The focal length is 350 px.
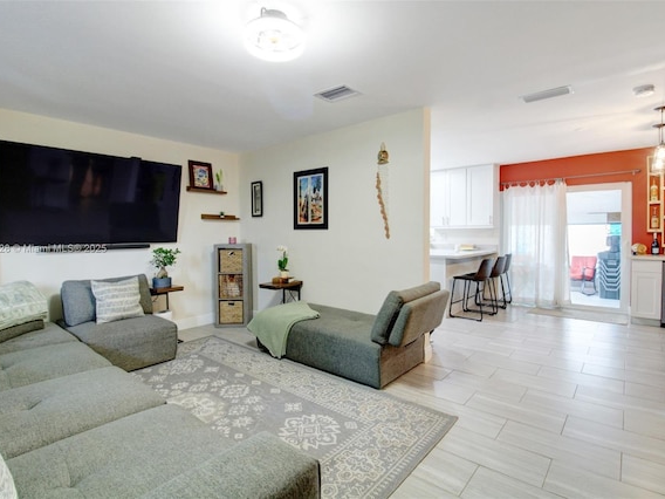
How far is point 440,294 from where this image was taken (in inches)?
125

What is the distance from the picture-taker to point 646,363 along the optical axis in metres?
3.40

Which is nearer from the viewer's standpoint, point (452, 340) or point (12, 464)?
point (12, 464)

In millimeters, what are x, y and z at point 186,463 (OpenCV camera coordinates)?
(-552, 809, 1337)

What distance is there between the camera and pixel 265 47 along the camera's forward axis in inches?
76.5

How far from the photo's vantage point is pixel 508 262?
594 cm

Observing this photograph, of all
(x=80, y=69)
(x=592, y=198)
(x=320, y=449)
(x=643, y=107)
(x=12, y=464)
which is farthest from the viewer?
(x=592, y=198)

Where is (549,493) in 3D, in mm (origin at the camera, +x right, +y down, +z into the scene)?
(1059, 1191, 1728)

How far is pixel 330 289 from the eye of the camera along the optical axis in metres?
4.30

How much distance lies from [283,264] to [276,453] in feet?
11.3

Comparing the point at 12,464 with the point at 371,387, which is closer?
the point at 12,464

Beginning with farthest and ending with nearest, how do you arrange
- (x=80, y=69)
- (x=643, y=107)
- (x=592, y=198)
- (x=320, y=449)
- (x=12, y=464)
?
1. (x=592, y=198)
2. (x=643, y=107)
3. (x=80, y=69)
4. (x=320, y=449)
5. (x=12, y=464)

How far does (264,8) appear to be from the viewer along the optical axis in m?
1.82

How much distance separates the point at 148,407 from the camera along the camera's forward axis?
1.81m

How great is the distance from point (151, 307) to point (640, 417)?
14.5ft

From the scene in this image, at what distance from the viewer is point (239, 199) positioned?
5.37 meters

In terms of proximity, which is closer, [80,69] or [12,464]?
[12,464]

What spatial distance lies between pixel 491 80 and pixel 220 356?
11.5ft

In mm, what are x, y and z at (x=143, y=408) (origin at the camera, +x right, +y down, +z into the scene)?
(-958, 804, 1788)

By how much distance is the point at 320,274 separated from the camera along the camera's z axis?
14.4 ft

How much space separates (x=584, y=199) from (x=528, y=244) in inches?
42.2

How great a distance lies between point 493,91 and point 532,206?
3.69 meters

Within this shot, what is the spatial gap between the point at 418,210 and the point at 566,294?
3992 mm
